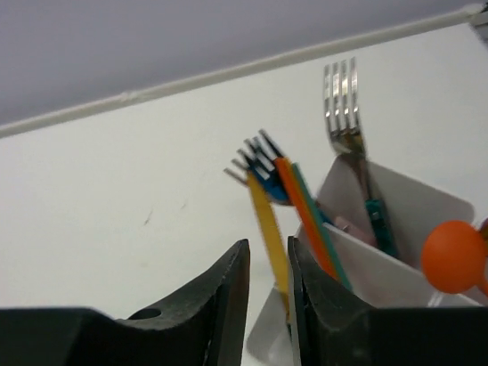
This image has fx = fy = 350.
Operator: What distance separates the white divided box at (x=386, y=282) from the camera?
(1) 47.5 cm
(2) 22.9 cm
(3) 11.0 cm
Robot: 2
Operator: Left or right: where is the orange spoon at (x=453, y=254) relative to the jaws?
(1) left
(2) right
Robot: 2
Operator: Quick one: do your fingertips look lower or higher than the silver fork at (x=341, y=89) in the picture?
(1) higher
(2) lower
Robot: 2
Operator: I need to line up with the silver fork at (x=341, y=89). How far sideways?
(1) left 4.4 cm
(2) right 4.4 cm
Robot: 2
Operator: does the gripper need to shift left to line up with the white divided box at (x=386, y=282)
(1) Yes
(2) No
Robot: 2
